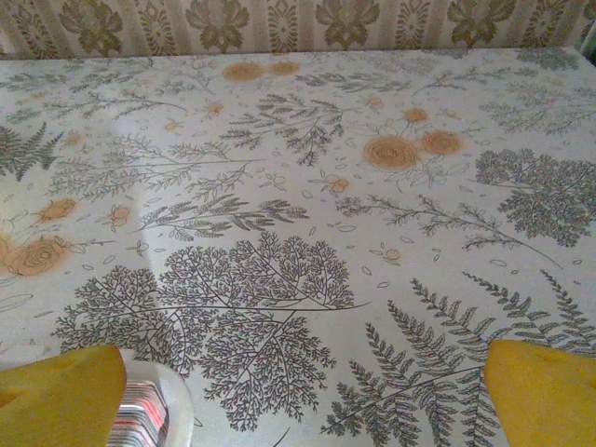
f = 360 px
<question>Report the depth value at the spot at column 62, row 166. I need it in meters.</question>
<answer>0.271</answer>
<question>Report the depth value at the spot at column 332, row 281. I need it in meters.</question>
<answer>0.199</answer>
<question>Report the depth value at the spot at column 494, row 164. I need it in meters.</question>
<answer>0.258</answer>
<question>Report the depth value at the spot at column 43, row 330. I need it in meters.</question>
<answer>0.185</answer>
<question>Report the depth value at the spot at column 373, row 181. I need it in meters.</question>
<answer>0.250</answer>
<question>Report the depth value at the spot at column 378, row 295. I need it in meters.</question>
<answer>0.193</answer>
